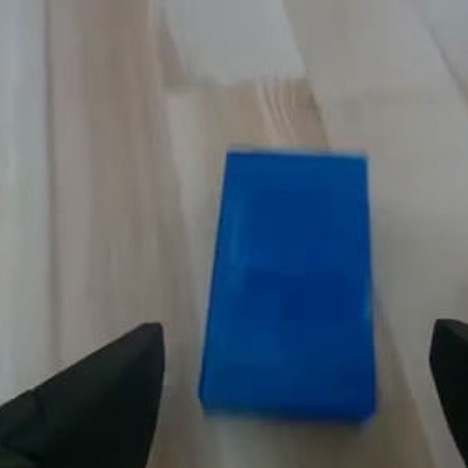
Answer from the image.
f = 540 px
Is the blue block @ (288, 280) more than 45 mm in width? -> no
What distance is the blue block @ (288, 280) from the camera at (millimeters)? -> Roughly 114 mm from the viewpoint.
